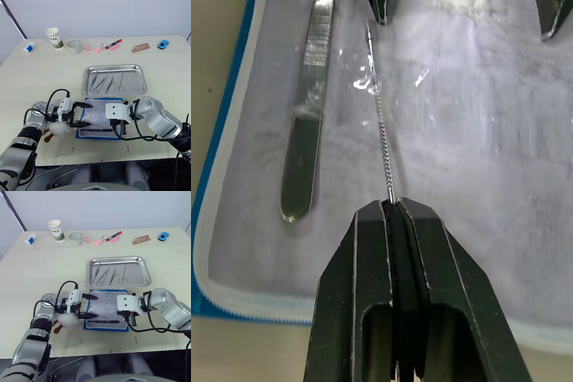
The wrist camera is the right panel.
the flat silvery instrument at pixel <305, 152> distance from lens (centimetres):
11.1
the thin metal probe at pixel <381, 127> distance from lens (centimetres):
11.7
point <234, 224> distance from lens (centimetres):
10.2
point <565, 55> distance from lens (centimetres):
13.5
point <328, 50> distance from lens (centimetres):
11.8
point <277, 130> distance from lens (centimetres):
11.0
